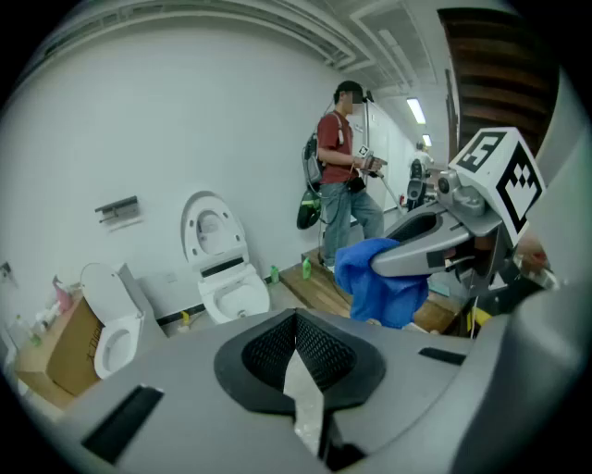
Operator: Tell me the distance from the viewpoint to the cloth at (379,278).
Robot: about 15 cm
Operator: Point (183,314) and point (198,129): which of them is farther from the lens?
Robot: point (183,314)
Operator: Estimate how far from the lens point (223,279) is.
Robot: about 87 cm
Operator: If I drew a straight line from point (351,195) to the cloth at (379,278), how long would it be?
Robot: about 98 cm
